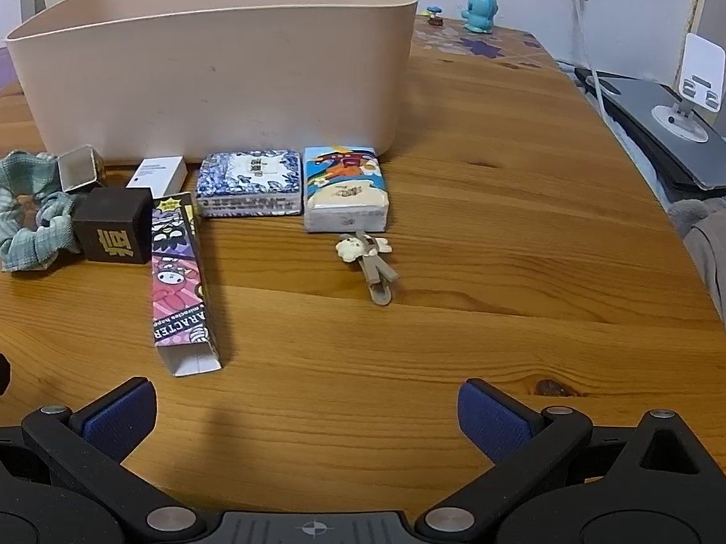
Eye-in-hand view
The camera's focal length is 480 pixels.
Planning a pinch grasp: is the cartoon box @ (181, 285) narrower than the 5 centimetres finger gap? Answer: yep
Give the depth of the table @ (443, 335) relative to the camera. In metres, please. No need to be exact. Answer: 0.23 metres
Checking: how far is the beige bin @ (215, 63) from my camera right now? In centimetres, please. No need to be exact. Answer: 27 centimetres
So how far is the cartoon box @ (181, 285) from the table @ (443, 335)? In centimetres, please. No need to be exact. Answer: 13 centimetres
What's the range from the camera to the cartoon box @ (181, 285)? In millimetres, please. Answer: 222 millimetres
